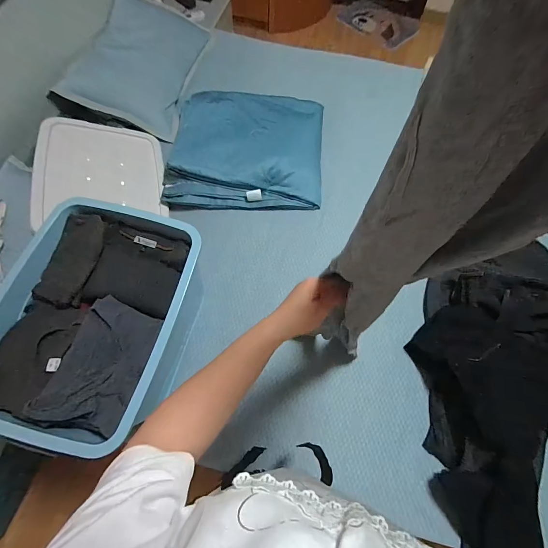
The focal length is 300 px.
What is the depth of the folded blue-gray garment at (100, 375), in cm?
64.8
